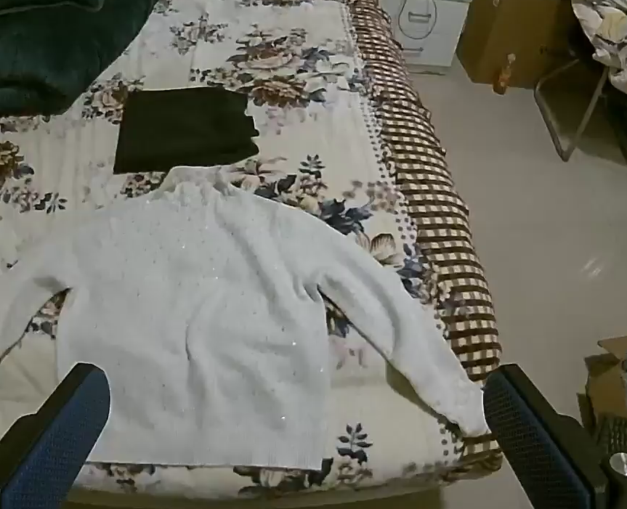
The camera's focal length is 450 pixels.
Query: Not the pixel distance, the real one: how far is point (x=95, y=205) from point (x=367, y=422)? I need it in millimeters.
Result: 645
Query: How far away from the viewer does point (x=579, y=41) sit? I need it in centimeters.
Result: 154.7
